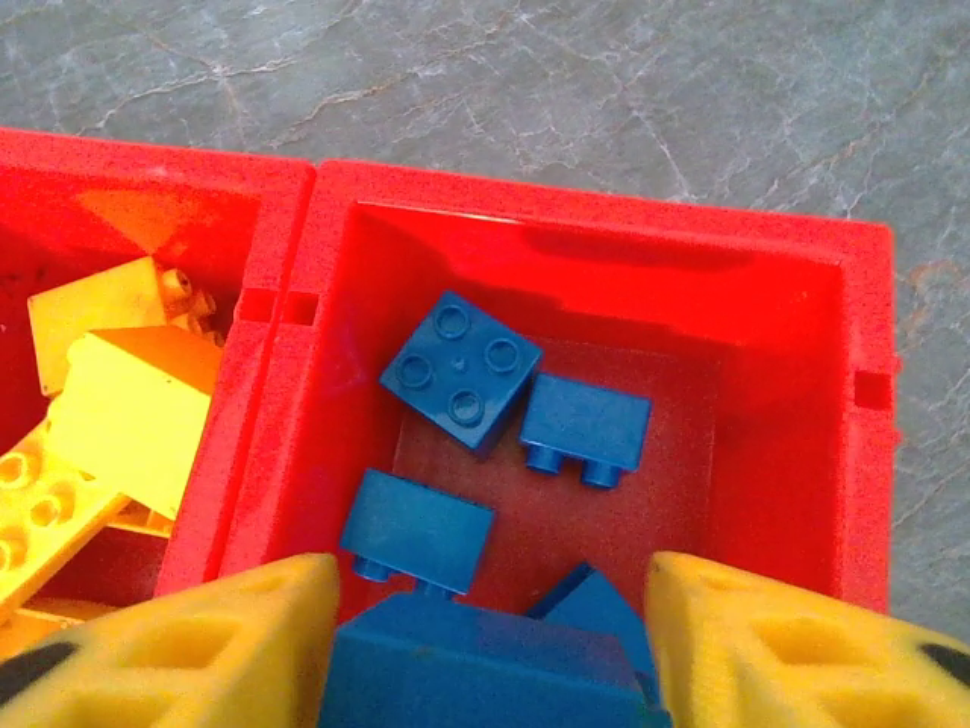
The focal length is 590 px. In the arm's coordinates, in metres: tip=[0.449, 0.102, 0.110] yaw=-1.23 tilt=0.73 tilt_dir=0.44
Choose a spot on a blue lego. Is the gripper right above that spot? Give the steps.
Blue lego: at (463, 367)
Where the gripper would land: (521, 554)
Error right in the picture ~ -0.012 m
Error up in the picture ~ 0.048 m
Picture right, in the arm's axes = (cos(yaw), sin(yaw)) = (cos(-1.23), sin(-1.23)) = (0.334, -0.942)
Picture up, in the arm's axes = (-sin(yaw), cos(yaw)) = (0.942, 0.334)
Move = error right * picture right + error up * picture up = -0.012 * (0.334, -0.942) + 0.048 * (0.942, 0.334) = (0.041, 0.027) m
Target = tip + move = (0.449, 0.102) + (0.041, 0.027) = (0.490, 0.129) m
Distance to move = sqrt(0.041**2 + 0.027**2) = 0.049 m
Lined up (within 0.02 m)? 0.049 >= 0.02, so no
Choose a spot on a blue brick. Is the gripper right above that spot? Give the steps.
Blue brick: at (405, 527)
Where the gripper would land: (521, 554)
Error right in the picture ~ -0.025 m
Error up in the picture ~ 0.009 m
Picture right, in the arm's axes = (cos(yaw), sin(yaw)) = (cos(-1.23), sin(-1.23)) = (0.334, -0.942)
Picture up, in the arm's axes = (-sin(yaw), cos(yaw)) = (0.942, 0.334)
Move = error right * picture right + error up * picture up = -0.025 * (0.334, -0.942) + 0.009 * (0.942, 0.334) = (0.000, 0.027) m
Target = tip + move = (0.449, 0.102) + (0.000, 0.027) = (0.449, 0.129) m
Distance to move = sqrt(0.000**2 + 0.027**2) = 0.027 m
Lined up (within 0.02 m)? 0.027 >= 0.02, so no
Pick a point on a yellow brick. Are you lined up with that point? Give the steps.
Yellow brick: at (129, 413)
Where the gripper would land: (521, 554)
Error right in the picture ~ -0.086 m
Error up in the picture ~ 0.034 m
Picture right, in the arm's axes = (cos(yaw), sin(yaw)) = (cos(-1.23), sin(-1.23)) = (0.334, -0.942)
Picture up, in the arm's axes = (-sin(yaw), cos(yaw)) = (0.942, 0.334)
Move = error right * picture right + error up * picture up = -0.086 * (0.334, -0.942) + 0.034 * (0.942, 0.334) = (0.003, 0.092) m
Target = tip + move = (0.449, 0.102) + (0.003, 0.092) = (0.452, 0.194) m
Distance to move = sqrt(0.003**2 + 0.092**2) = 0.092 m
Lined up (within 0.02 m)? 0.092 >= 0.02, so no
